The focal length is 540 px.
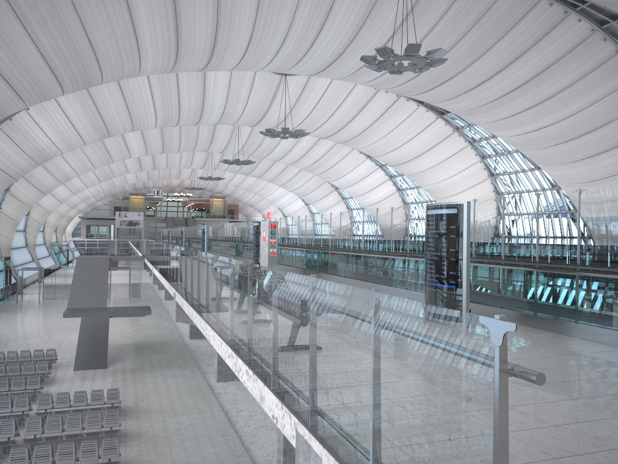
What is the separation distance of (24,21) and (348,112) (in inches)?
1177

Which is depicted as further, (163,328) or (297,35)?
(163,328)

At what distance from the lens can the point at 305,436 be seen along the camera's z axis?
379cm

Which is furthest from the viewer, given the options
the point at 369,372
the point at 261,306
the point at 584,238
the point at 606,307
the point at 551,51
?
the point at 551,51

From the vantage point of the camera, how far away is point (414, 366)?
2376 millimetres

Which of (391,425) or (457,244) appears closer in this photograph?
(391,425)

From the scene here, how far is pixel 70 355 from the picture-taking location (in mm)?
27534

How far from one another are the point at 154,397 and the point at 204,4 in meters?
17.9

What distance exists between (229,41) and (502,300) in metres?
24.1

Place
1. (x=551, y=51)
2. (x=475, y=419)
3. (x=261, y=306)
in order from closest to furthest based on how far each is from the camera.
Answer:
1. (x=475, y=419)
2. (x=261, y=306)
3. (x=551, y=51)

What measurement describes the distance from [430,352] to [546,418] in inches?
91.4

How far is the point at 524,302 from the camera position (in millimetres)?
8350

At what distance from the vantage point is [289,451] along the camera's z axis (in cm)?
1383

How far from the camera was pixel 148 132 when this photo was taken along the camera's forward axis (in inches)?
2345

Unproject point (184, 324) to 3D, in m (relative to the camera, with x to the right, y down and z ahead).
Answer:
(-8.83, 6.56, 37.91)

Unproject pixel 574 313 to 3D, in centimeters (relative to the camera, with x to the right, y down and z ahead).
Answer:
(369, 113, 744)

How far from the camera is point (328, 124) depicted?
165ft

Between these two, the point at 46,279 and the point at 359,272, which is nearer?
the point at 359,272

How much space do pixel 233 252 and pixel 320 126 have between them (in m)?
24.0

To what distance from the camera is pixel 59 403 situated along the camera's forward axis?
18.4 metres

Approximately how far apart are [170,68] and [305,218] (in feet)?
47.5

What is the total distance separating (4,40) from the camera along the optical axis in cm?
2318

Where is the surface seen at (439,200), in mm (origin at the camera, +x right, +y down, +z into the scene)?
(14311, -3404, 58620)
